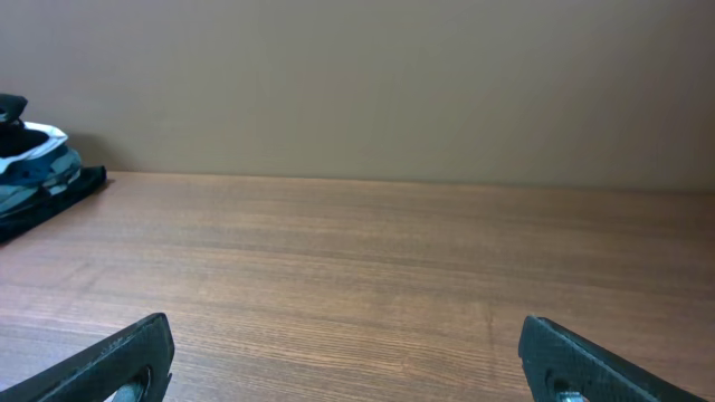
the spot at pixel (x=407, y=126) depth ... 0.593 m
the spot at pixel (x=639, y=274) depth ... 0.398 m
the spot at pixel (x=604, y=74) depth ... 0.508 m
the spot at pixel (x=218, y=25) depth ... 0.563 m
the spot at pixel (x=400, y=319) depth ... 0.354 m
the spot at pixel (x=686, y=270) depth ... 0.401 m
